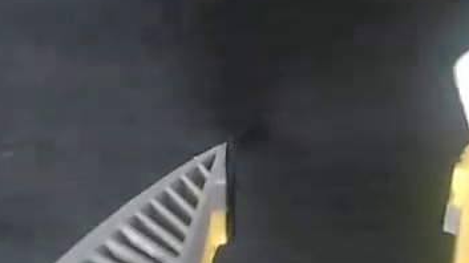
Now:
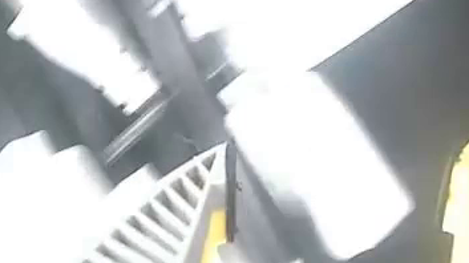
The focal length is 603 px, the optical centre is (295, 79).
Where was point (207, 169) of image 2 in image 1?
on the gripper
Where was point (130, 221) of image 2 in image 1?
on the gripper
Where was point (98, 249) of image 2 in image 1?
on the gripper
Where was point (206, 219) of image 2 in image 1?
on the gripper
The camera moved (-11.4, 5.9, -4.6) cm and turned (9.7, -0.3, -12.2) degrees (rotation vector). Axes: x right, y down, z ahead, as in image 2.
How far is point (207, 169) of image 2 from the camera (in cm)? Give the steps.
Same point in image 1: it moves with the camera, so can't triangulate
Depth by eye ≈ 11.8 cm
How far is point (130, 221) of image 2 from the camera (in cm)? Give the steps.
Same point in image 1: it moves with the camera, so can't triangulate
Depth by eye ≈ 10.2 cm
